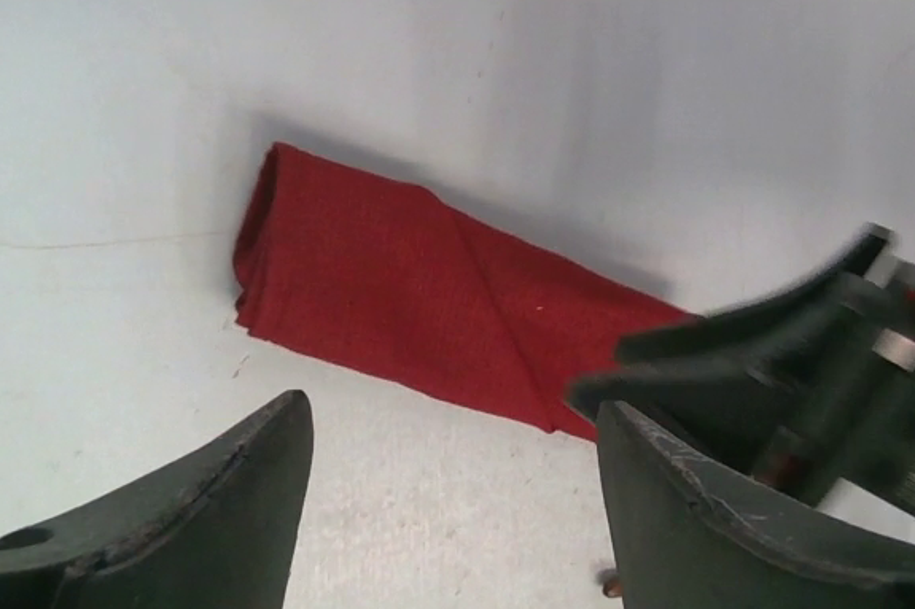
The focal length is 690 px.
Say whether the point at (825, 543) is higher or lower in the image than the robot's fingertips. lower
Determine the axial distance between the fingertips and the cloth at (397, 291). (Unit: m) 0.138
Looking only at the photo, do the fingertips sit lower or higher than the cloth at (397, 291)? lower
